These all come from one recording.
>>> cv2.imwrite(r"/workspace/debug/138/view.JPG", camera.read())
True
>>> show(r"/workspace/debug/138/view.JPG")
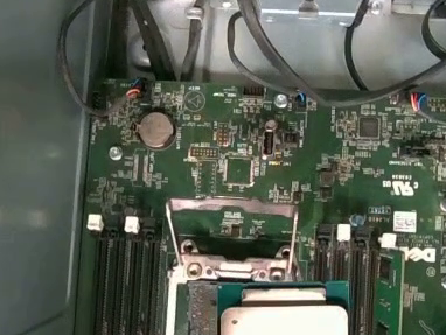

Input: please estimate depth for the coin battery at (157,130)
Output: 0.268 metres
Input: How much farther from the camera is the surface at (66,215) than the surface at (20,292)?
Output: 0.043 metres
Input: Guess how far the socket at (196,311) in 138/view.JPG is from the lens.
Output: 0.260 metres
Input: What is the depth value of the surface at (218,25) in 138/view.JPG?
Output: 0.293 metres
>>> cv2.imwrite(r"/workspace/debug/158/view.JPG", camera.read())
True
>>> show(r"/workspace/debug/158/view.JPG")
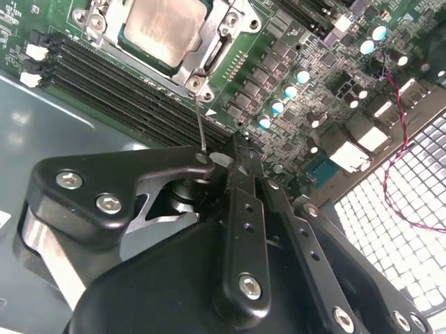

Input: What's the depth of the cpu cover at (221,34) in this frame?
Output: 0.173 metres
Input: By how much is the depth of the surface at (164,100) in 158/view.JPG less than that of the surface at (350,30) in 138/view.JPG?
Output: 0.071 metres
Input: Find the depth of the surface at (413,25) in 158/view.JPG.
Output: 0.168 metres
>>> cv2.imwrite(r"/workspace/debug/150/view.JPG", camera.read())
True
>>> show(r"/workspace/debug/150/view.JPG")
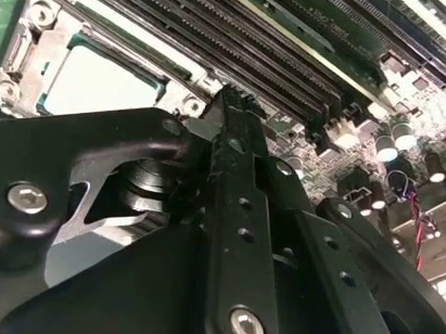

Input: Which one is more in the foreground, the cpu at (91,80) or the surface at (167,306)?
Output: the surface at (167,306)
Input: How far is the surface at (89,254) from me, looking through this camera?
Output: 0.242 metres
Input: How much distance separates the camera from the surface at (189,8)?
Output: 0.149 metres
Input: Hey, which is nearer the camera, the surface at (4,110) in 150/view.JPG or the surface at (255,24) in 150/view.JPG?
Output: the surface at (255,24) in 150/view.JPG
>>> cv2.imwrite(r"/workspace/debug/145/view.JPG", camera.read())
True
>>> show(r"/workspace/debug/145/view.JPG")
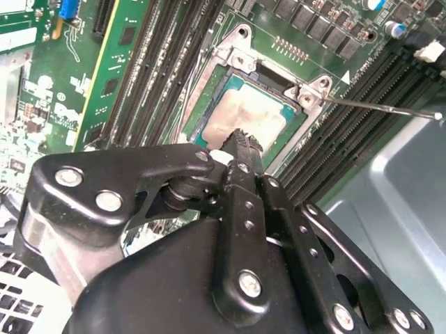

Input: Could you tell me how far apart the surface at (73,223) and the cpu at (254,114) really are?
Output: 0.125 metres
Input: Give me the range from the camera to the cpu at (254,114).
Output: 0.168 metres
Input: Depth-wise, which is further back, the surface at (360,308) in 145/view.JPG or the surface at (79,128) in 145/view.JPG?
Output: the surface at (79,128) in 145/view.JPG
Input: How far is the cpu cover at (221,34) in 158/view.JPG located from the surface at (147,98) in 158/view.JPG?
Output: 0.069 metres
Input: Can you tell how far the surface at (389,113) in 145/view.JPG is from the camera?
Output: 0.171 metres
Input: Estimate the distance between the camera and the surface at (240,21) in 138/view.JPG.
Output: 0.291 metres
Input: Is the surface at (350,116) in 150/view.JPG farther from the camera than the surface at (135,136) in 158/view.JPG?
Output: nope
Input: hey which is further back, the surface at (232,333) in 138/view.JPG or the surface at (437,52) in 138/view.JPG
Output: the surface at (437,52) in 138/view.JPG
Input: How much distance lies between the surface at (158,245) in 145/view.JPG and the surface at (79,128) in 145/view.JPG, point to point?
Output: 0.109 metres
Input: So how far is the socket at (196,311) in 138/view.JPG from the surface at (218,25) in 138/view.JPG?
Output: 0.173 metres
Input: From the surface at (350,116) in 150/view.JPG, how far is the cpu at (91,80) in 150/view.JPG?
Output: 0.104 metres
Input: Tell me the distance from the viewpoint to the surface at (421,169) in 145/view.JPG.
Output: 0.159 metres
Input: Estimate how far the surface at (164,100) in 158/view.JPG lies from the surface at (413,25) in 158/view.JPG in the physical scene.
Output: 0.167 metres
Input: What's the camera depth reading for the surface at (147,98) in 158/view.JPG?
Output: 0.199 metres
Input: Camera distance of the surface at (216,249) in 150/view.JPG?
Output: 0.076 metres
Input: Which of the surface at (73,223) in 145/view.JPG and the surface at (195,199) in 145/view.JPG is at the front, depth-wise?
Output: the surface at (73,223) in 145/view.JPG
